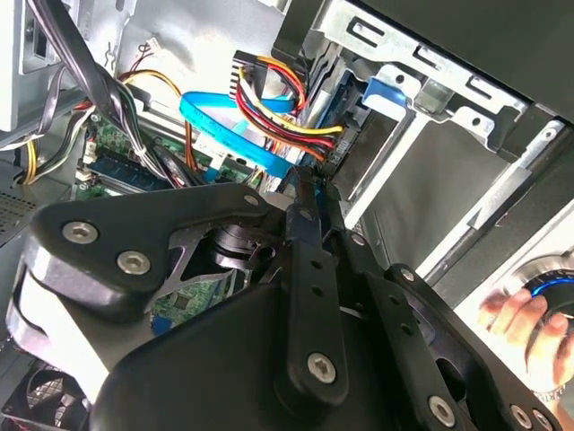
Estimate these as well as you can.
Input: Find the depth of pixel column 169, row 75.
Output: 288mm.
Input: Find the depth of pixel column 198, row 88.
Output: 294mm.
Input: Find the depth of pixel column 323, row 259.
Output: 95mm.
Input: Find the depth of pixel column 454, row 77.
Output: 122mm.
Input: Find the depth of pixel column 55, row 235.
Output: 66mm.
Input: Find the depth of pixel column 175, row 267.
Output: 93mm.
